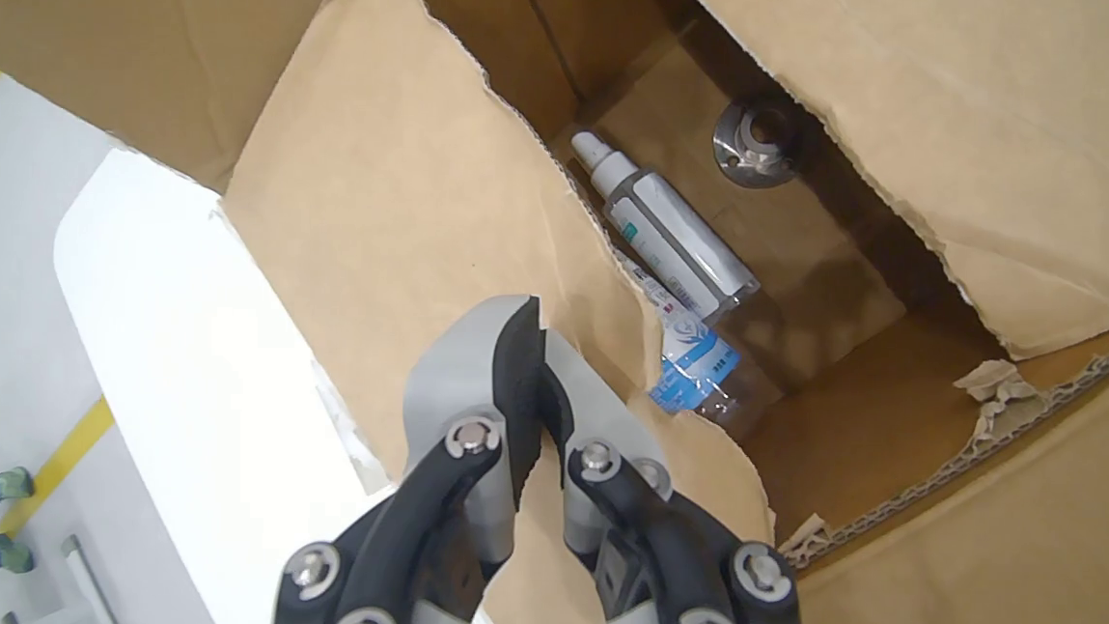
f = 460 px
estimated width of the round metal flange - 5 cm
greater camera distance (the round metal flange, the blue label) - the round metal flange
